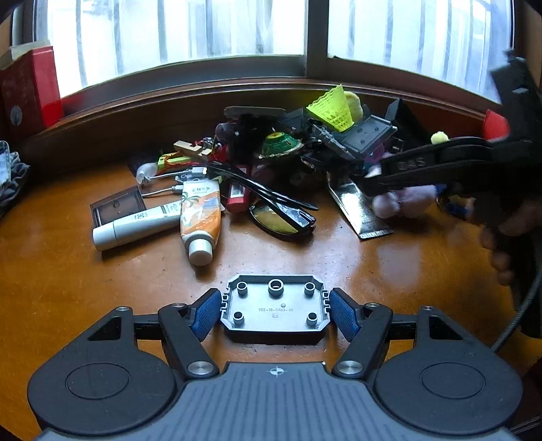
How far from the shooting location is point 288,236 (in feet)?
0.698

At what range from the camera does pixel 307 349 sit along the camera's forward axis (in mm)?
137

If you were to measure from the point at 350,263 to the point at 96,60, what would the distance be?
2.359 feet

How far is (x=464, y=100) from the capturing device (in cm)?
48.2

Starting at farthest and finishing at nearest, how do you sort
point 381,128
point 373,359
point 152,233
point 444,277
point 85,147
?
1. point 85,147
2. point 381,128
3. point 152,233
4. point 444,277
5. point 373,359

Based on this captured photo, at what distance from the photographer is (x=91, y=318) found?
0.475 ft

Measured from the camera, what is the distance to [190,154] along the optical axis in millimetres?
307

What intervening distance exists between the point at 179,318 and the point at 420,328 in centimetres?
8.9

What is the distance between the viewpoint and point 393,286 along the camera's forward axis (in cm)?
17.7

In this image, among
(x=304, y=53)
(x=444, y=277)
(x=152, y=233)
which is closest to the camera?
(x=444, y=277)

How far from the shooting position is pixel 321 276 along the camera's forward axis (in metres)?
0.186

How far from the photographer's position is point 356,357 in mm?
65

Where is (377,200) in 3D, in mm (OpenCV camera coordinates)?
(90, -27, 214)

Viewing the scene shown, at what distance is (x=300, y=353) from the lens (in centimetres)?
13.6

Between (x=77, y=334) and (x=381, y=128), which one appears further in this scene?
(x=381, y=128)

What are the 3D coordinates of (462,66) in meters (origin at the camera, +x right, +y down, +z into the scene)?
(0.624, -0.552, 0.546)

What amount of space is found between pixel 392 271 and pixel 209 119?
0.333 meters

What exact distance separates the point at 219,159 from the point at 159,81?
0.304m

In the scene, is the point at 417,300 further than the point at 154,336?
Yes

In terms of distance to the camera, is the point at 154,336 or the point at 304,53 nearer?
the point at 154,336

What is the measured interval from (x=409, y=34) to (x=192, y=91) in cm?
62.9

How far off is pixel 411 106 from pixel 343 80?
5.77 inches

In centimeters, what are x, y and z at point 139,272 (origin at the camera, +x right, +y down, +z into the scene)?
(-11.1, 3.4, 18.2)
